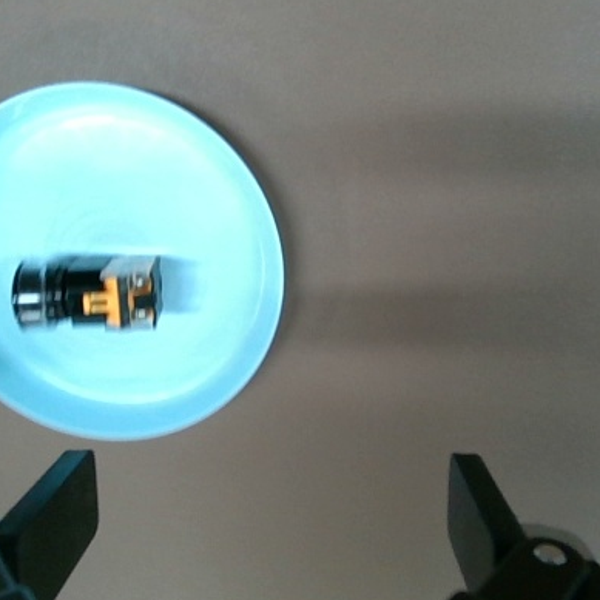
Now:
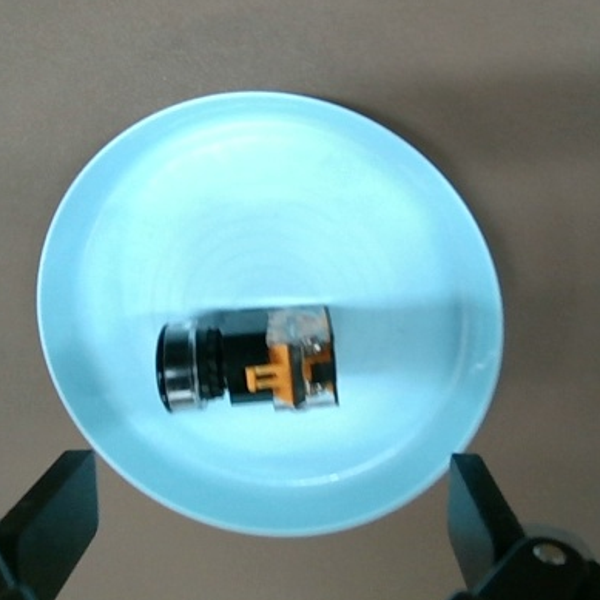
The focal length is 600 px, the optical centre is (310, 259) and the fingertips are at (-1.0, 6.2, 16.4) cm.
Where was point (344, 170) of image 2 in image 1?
[175, 150]
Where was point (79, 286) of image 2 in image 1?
out of view
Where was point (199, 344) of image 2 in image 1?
[48, 277]
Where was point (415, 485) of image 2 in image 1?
[218, 401]
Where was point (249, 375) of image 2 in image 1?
[86, 301]
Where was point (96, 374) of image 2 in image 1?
out of view
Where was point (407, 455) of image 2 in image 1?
[214, 379]
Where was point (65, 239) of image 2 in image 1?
out of view
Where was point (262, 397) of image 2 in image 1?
[97, 320]
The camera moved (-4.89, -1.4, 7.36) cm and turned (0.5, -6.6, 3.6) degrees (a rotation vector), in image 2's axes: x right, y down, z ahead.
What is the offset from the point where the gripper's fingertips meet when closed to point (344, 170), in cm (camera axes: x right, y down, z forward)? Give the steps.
Same point in image 1: (175, 150)
Lens distortion: small
Without the rotation = (175, 150) rotated by (-0.5, 6.6, -3.6) degrees = (240, 164)
Shift in x = 240 - 344 = -104 px
Pixels from centre = 240 - 310 = -70 px
Depth = (focal length · move right - pixels from centre · move ahead) / shift = (600 · (-4.89) - (-70) · 7.36) / (-104) = (-2934 - (-515.2)) / (-104) = -2418.8 / (-104) = 23.3 cm
Right of the camera = (x - centre x) · depth / focal length = (344 - 310) · 23.3 / 600 = 1.3 cm
Down from the camera = (y - centre y) · depth / focal length = (170 - 259) · 23.3 / 600 = -3.5 cm
From the fingertips = (right, down, depth) - fingertips = (1.3, -3.5, 23.3) - (-1.0, 6.2, 16.4) = (2.3, -9.7, 6.9) cm
If I closed now, would that point be between the fingertips? no
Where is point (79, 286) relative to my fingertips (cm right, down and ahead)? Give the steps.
Same point in image 1: out of view, so can't triangulate
Estimated depth ≈ 24.9 cm
Right of the camera = (x - centre x) · depth / focal length = (79 - 310) · 24.9 / 600 = -9.6 cm
Down from the camera = (y - centre y) · depth / focal length = (286 - 259) · 24.9 / 600 = 1.1 cm
From the fingertips = (right, down, depth) - fingertips = (-9.6, 1.1, 24.9) - (-1.0, 6.2, 16.4) = (-8.6, -5.1, 8.5) cm
If I closed now, would that point be between the fingertips? no
